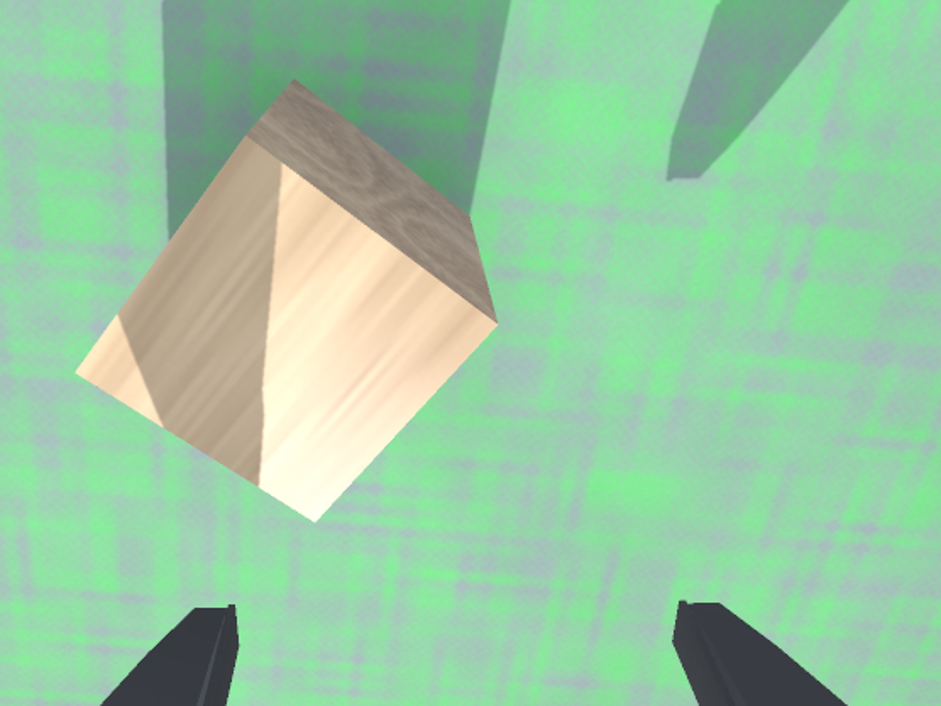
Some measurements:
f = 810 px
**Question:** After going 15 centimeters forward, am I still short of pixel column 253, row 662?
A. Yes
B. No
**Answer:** B

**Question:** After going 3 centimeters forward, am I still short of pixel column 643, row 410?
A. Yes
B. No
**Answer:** A

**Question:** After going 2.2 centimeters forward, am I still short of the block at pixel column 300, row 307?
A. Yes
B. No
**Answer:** B

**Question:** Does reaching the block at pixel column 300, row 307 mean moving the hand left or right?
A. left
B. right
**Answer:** A

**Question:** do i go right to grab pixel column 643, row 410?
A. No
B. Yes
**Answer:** B

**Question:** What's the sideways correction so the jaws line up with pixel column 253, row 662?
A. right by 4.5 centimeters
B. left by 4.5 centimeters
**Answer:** B

